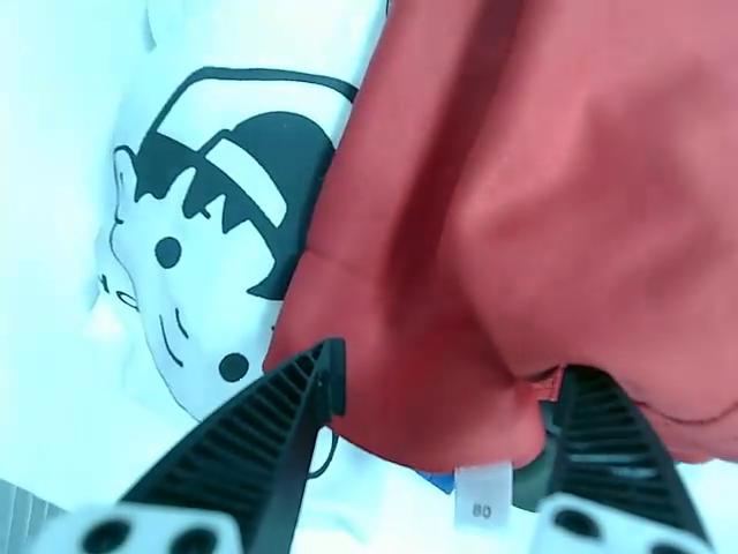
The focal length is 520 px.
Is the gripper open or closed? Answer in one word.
Open
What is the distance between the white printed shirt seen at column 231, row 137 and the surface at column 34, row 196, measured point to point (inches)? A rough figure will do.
6 inches.
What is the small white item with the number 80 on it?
It is a clothing tag.
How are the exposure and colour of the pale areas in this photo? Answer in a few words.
Overexposed, with a bluish-green tint.
